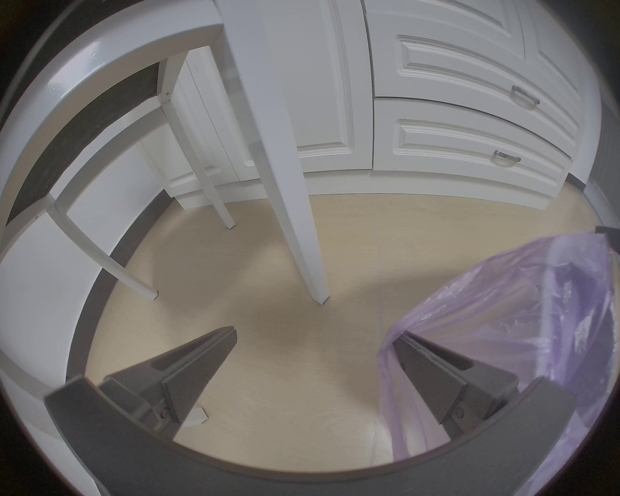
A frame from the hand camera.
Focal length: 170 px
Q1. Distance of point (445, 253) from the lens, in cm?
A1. around 31.0 centimeters

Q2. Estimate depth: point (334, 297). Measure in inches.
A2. around 12.0 inches

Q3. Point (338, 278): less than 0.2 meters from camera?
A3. no

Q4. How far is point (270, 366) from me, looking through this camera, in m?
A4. around 0.245 meters

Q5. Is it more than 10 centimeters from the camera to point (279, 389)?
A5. yes

